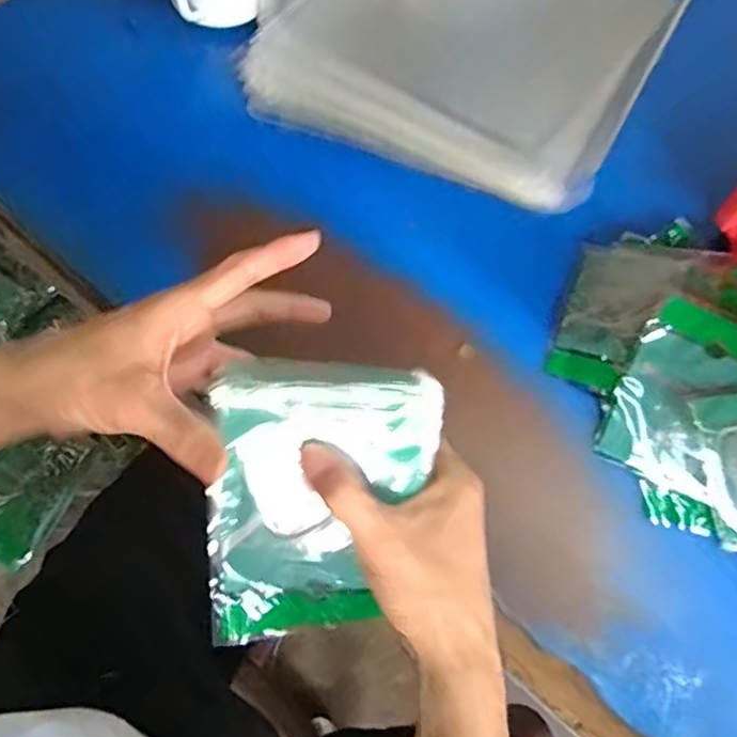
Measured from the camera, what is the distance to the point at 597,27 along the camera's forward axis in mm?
706

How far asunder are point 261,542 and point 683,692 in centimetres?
29.2

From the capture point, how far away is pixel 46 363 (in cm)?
30.6

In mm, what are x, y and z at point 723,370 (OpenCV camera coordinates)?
(262, 2, 493)

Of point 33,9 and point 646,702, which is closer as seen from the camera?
point 646,702

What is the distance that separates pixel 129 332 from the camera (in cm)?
31.8

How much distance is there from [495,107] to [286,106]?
0.261 m

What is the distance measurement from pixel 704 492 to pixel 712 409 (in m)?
0.062

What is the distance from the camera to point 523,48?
741 mm

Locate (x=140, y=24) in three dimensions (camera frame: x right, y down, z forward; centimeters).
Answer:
(-23.2, -35.0, 65.7)

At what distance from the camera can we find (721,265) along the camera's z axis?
1.771ft

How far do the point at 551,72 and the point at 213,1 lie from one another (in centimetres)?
36.2

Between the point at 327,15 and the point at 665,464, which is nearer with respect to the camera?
the point at 665,464

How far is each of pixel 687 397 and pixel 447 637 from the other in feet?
0.958

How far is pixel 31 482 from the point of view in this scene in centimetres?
110.8

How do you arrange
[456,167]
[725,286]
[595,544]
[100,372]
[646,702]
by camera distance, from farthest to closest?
[456,167], [725,286], [595,544], [646,702], [100,372]

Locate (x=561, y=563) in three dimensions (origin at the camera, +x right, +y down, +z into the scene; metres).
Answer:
(0.131, 0.133, 0.446)

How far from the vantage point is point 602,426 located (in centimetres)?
48.9

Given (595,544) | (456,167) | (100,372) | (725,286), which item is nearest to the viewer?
(100,372)

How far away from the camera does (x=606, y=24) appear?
0.703 meters

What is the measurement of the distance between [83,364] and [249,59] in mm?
439

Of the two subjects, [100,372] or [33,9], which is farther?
[33,9]

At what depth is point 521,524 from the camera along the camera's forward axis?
18.14 inches
